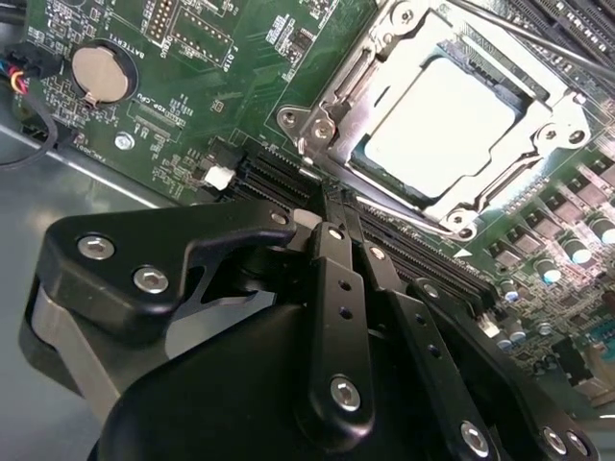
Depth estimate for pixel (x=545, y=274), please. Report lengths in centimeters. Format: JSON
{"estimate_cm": 17.3}
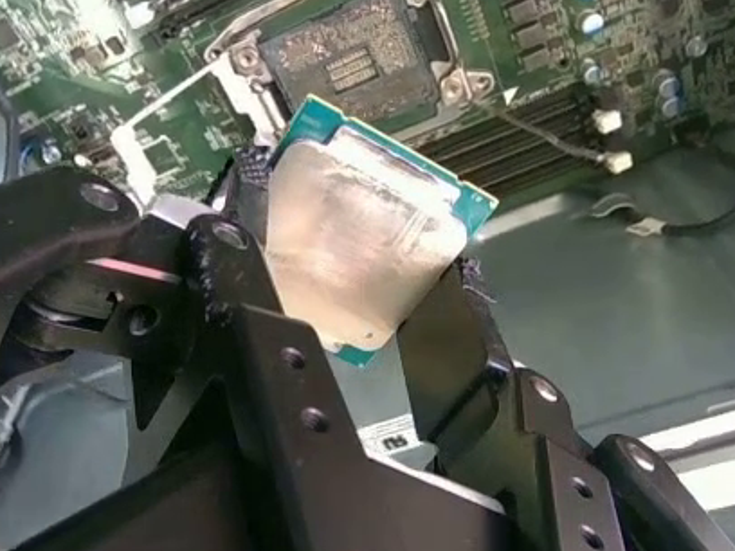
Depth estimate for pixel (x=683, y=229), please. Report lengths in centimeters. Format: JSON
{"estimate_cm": 28.4}
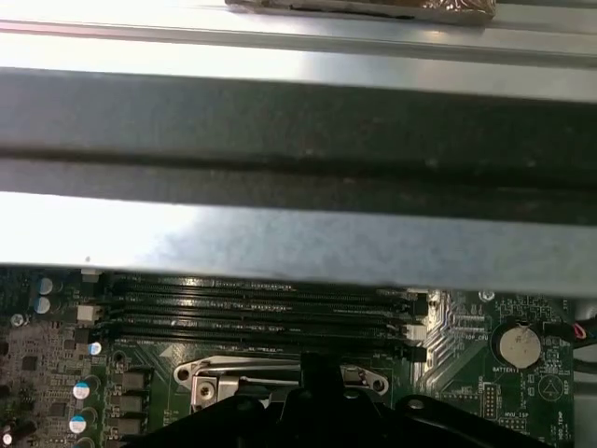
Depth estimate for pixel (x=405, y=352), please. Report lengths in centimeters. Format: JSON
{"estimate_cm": 16.7}
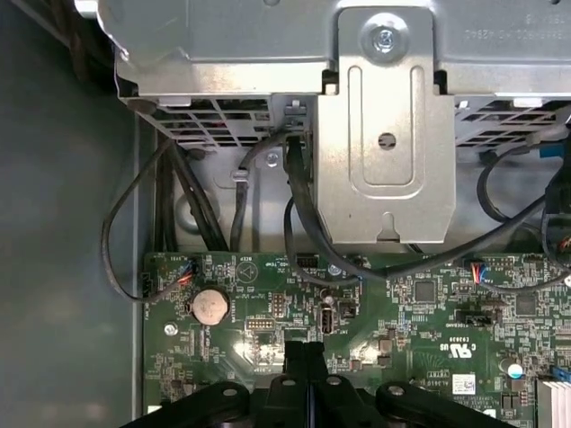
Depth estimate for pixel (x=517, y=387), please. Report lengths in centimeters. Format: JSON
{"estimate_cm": 19.9}
